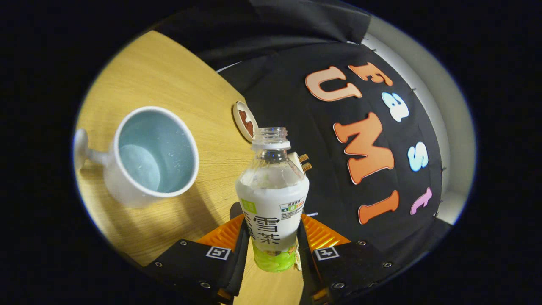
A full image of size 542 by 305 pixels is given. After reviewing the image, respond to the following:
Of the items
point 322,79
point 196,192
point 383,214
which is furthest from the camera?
point 322,79

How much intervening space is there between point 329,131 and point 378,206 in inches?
20.75

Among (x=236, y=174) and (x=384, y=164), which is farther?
(x=384, y=164)

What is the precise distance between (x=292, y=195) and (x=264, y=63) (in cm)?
99.1

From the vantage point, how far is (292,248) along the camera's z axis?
0.115 m

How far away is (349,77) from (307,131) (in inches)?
20.65

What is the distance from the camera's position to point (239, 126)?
470 mm

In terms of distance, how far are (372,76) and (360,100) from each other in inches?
13.17

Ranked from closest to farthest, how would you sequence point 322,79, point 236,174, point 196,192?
point 196,192
point 236,174
point 322,79

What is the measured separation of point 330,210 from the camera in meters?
0.588

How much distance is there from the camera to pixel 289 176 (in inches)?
3.67

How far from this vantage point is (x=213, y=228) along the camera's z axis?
0.603 feet

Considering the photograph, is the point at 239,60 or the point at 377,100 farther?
the point at 239,60

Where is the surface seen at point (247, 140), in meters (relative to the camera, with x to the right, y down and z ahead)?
(-0.103, -0.076, 0.514)

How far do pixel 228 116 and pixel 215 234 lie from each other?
44.6 cm

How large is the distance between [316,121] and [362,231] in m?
0.728

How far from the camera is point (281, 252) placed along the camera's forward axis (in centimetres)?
11.0

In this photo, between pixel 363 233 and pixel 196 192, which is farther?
pixel 363 233

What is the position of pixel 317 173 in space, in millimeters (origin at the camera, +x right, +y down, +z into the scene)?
(198, 82, 613)

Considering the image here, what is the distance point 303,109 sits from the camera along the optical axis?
0.657 m

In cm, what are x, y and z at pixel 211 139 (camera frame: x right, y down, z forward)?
(-15.0, -5.0, 30.4)

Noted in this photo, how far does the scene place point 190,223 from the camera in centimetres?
14.9

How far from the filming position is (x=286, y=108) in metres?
0.678
